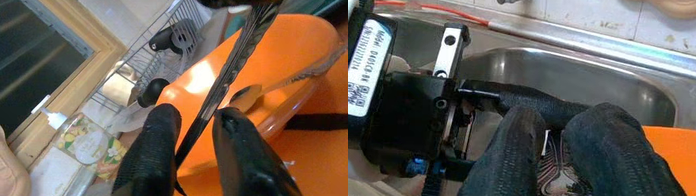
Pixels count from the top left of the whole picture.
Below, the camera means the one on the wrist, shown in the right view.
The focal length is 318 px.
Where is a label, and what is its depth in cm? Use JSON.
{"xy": [361, 67], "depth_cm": 10.3}
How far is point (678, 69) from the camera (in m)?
0.519
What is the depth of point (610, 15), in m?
0.589
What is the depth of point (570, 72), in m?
0.561
